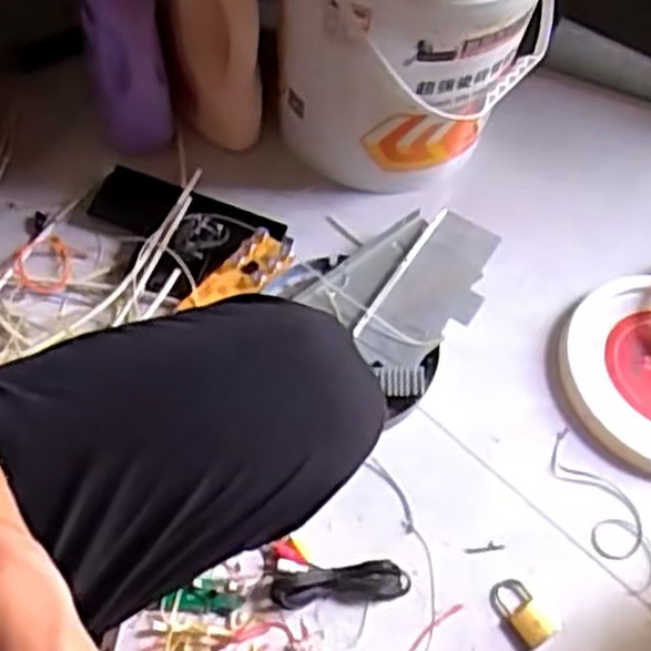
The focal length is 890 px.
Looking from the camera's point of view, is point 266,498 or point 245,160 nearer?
point 266,498

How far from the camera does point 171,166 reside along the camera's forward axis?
1.023 metres

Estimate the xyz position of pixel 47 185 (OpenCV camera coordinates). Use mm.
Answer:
(-320, -160, 997)

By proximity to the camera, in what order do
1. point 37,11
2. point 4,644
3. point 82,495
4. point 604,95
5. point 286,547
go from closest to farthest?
1. point 4,644
2. point 82,495
3. point 286,547
4. point 37,11
5. point 604,95

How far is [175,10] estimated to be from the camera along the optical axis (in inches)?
36.47

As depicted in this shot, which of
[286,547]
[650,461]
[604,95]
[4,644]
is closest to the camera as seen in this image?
[4,644]

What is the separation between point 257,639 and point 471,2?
59.9 cm

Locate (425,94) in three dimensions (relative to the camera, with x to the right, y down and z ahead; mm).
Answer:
(103, -239, 900)

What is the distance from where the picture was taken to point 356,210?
104.1 centimetres

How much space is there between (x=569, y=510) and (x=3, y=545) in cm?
69.4

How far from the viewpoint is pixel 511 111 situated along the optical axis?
111.0 centimetres

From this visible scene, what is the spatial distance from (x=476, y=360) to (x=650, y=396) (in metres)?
0.187

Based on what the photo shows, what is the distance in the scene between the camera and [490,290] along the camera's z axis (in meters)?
0.969

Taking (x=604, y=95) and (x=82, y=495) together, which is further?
(x=604, y=95)

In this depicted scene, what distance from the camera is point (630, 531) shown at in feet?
2.927

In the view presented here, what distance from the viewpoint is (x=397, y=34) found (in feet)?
2.709

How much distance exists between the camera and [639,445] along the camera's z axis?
93.5cm

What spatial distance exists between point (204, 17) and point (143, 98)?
12.7 cm

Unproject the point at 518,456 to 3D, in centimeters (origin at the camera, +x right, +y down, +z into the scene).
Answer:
(19.4, 12.9, 92.8)

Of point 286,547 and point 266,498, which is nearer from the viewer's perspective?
point 266,498

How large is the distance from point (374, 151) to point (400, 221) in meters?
0.085

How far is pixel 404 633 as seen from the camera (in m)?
0.827

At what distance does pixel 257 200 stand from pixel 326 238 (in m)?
0.100
